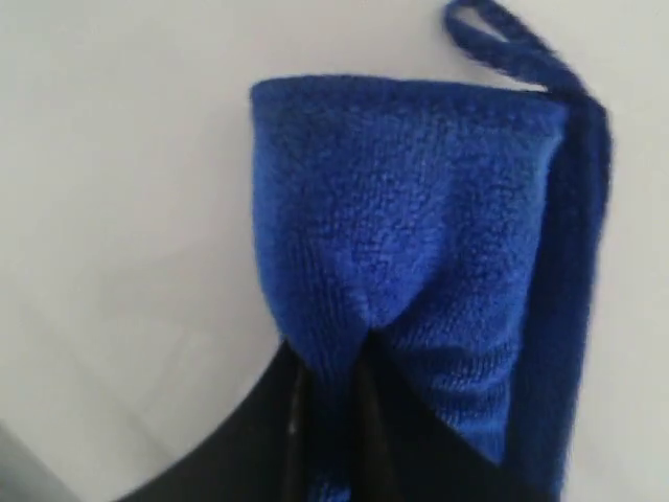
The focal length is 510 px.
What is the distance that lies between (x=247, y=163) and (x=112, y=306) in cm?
5.0

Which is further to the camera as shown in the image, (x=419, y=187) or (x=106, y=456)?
(x=106, y=456)

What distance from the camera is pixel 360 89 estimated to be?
104mm

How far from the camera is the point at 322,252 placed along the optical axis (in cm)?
10.5

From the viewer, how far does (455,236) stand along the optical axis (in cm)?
11.9

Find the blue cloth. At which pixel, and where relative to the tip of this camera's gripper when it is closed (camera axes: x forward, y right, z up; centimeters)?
[418,231], offset (-0.6, 1.9, 3.1)

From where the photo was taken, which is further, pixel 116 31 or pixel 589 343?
pixel 589 343

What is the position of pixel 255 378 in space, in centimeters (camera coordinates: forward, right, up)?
(13.8, -2.1, -4.0)

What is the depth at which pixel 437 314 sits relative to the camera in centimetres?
11.9

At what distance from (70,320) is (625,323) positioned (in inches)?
5.82

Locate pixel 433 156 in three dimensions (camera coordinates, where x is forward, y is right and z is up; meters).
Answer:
(0.112, 0.022, 0.016)

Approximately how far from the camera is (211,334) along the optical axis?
135 mm

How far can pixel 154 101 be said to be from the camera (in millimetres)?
123

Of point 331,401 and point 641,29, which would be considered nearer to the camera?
point 331,401

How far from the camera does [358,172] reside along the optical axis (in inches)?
4.14

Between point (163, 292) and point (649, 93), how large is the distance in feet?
0.43

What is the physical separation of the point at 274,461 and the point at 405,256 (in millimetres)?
54

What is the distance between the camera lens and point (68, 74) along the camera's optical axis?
120 millimetres
